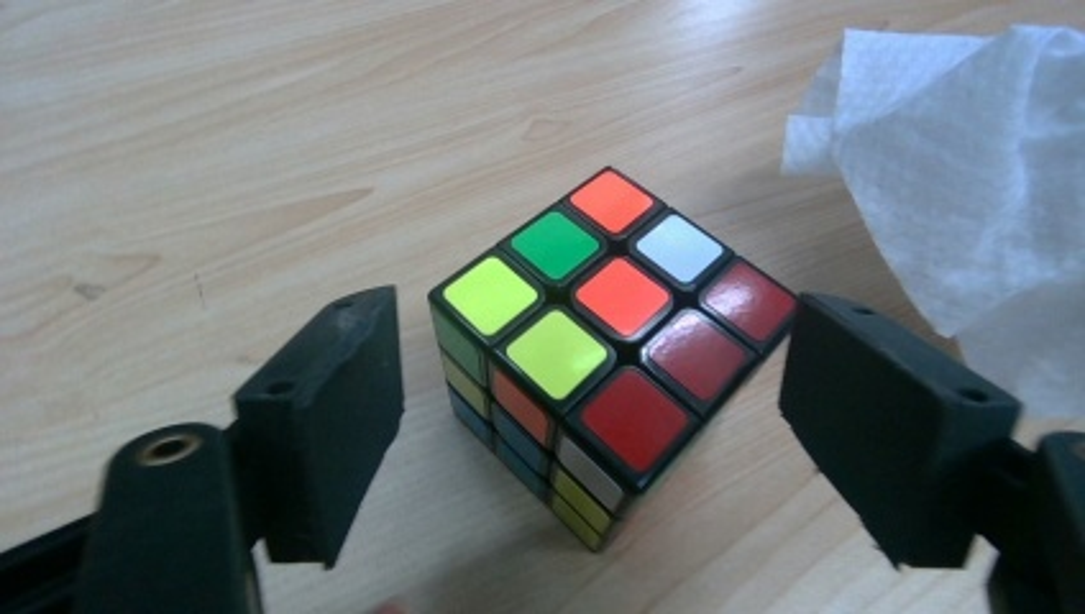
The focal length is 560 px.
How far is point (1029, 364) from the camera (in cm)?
13.3
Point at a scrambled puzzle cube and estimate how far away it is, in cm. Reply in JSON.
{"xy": [602, 349], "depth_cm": 10.4}
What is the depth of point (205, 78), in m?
0.23
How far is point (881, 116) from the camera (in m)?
0.14
